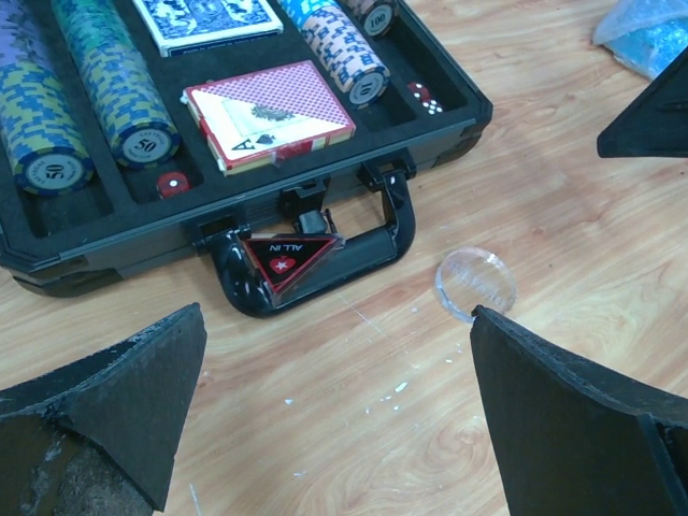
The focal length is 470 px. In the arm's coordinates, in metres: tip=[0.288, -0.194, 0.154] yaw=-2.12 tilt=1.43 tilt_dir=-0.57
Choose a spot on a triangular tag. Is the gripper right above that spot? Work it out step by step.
Triangular tag: pixel (285, 255)
Going straight down, the gripper lands at: (300, 416)
Error right in the picture ≈ -0.016 m
Error up in the picture ≈ 0.086 m
Picture right, in the arm's axes = (cos(yaw), sin(yaw)) = (cos(-2.12), sin(-2.12)) = (-0.522, -0.853)
Picture up, in the arm's axes = (-sin(yaw), cos(yaw)) = (0.853, -0.522)
Move = error right * picture right + error up * picture up = -0.016 * (-0.522, -0.853) + 0.086 * (0.853, -0.522) = (0.082, -0.031) m
Target = tip + move = (0.288, -0.194) + (0.082, -0.031) = (0.370, -0.225) m
Distance to move = sqrt(0.082^2 + (-0.031)^2) = 0.088 m
Lined up (within 0.02 m)? 0.088 >= 0.02, so no
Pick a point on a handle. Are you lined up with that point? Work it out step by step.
Handle: pixel (376, 247)
Going straight down, the gripper lands at: (300, 416)
Error right in the picture ≈ 0.042 m
Error up in the picture ≈ 0.103 m
Picture right, in the arm's axes = (cos(yaw), sin(yaw)) = (cos(-2.12), sin(-2.12)) = (-0.522, -0.853)
Picture up, in the arm's axes = (-sin(yaw), cos(yaw)) = (0.853, -0.522)
Move = error right * picture right + error up * picture up = 0.042 * (-0.522, -0.853) + 0.103 * (0.853, -0.522) = (0.066, -0.090) m
Target = tip + move = (0.288, -0.194) + (0.066, -0.090) = (0.354, -0.284) m
Distance to move = sqrt(0.066^2 + (-0.090)^2) = 0.112 m
Lined up (within 0.02 m)? 0.112 >= 0.02, so no
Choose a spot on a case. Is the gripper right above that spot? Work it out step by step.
Case: pixel (79, 241)
Going straight down, the gripper lands at: (300, 416)
Error right in the picture ≈ -0.124 m
Error up in the picture ≈ 0.070 m
Picture right, in the arm's axes = (cos(yaw), sin(yaw)) = (cos(-2.12), sin(-2.12)) = (-0.522, -0.853)
Picture up, in the arm's axes = (-sin(yaw), cos(yaw)) = (0.853, -0.522)
Move = error right * picture right + error up * picture up = -0.124 * (-0.522, -0.853) + 0.070 * (0.853, -0.522) = (0.124, 0.069) m
Target = tip + move = (0.288, -0.194) + (0.124, 0.069) = (0.412, -0.125) m
Distance to move = sqrt(0.124^2 + 0.069^2) = 0.142 m
Lined up (within 0.02 m)? 0.142 >= 0.02, so no
